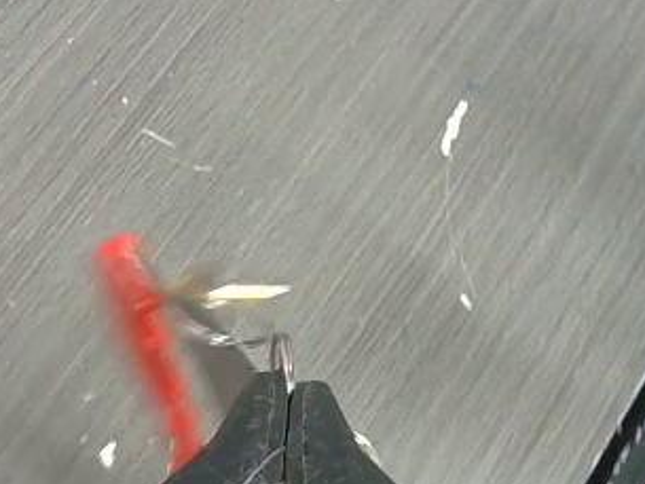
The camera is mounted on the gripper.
Q: Looking at this photo, what's the depth of pixel (398,75)?
1) 23.2 centimeters 2) 12.4 centimeters 3) 6.6 centimeters 4) 43.6 centimeters
A: 4
Q: distance from camera to pixel (225,315)?
1) 22.2 centimeters 2) 38.7 centimeters 3) 12.7 centimeters
A: 2
Q: For my depth test, please say which of pixel (464,277) and pixel (208,478) is the farther object.
1) pixel (208,478) 2) pixel (464,277)
A: 2
